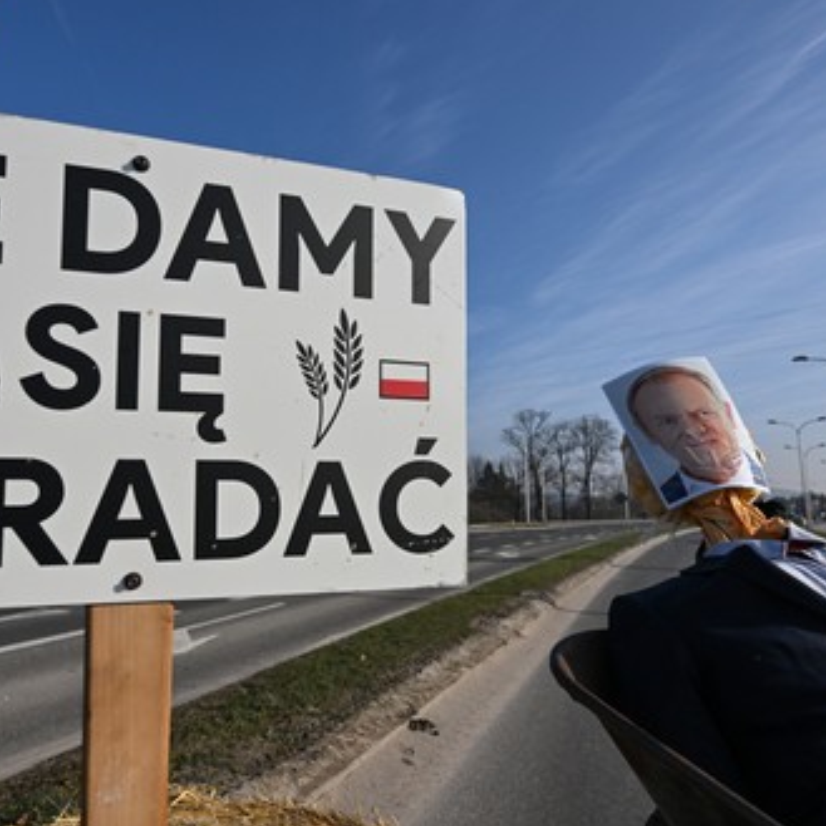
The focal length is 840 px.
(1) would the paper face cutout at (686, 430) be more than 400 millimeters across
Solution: No
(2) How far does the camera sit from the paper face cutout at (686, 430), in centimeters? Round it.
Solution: 129 centimeters
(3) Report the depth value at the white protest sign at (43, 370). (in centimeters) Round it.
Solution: 118 centimeters
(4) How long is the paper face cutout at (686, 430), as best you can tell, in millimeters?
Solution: 273 millimeters
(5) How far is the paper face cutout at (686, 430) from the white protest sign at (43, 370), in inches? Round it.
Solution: 38 inches
